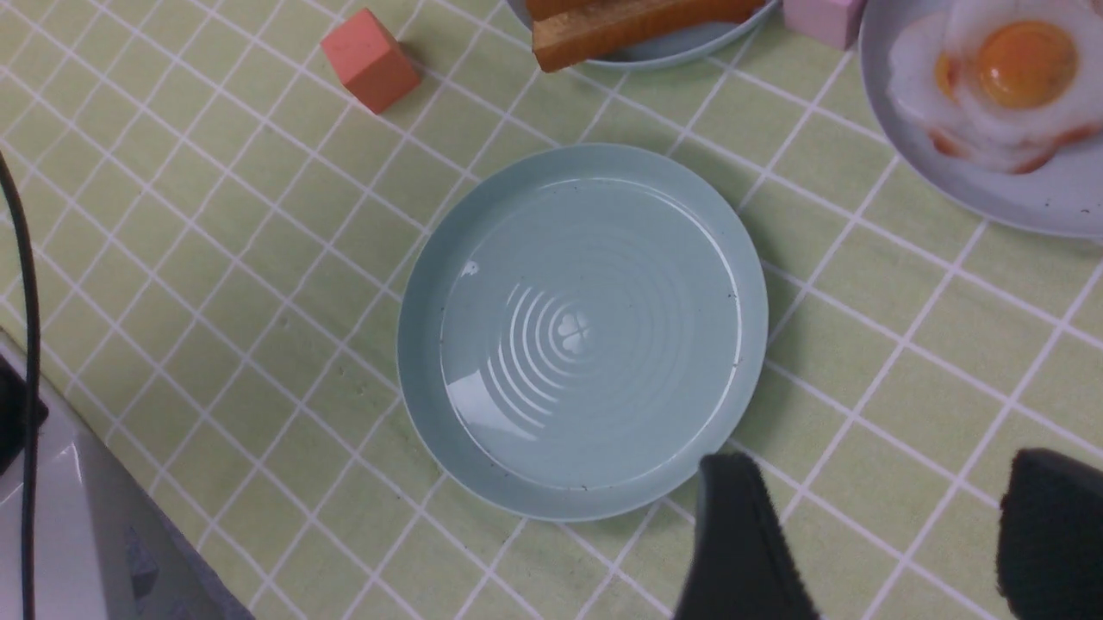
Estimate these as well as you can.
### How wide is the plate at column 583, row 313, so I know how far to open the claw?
Somewhere near 7.3 inches.

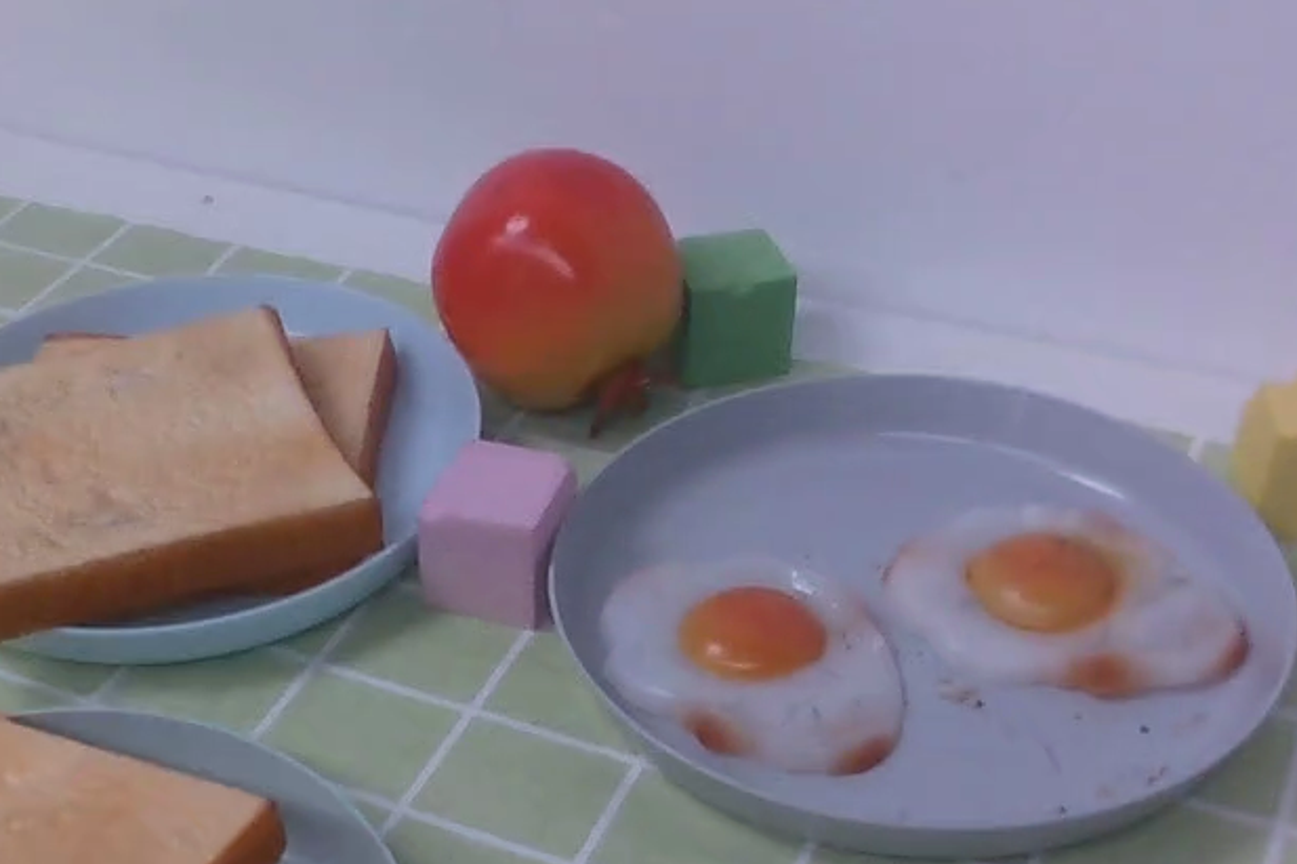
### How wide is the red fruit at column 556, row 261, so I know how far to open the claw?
Somewhere near 3.0 inches.

